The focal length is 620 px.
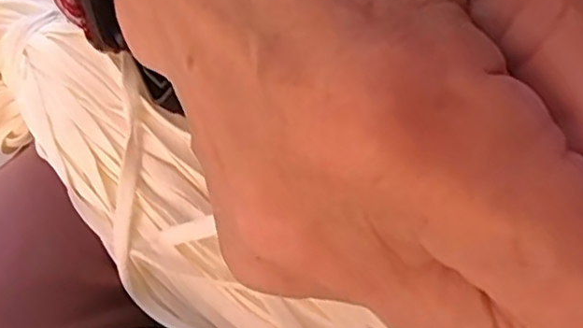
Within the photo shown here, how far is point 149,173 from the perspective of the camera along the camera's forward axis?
0.943ft

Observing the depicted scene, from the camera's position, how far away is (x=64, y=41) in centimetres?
30.4

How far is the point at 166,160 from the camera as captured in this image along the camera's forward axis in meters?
0.289

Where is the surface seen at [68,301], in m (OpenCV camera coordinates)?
(-0.108, 0.067, 0.283)

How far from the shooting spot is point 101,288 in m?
0.298

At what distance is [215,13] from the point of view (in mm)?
115

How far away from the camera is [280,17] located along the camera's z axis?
102 millimetres

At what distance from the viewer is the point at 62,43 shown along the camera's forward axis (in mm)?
304

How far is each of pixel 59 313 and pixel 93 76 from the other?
0.116m

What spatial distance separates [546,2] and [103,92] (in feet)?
0.729

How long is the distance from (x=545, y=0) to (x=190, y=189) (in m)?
0.203

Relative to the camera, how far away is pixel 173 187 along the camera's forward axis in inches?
11.32

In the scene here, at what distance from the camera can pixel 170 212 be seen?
0.945 feet

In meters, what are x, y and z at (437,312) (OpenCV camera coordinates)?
(0.022, 0.023, 0.098)

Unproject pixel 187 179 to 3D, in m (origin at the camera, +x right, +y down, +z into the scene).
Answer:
(-0.050, 0.008, 0.288)
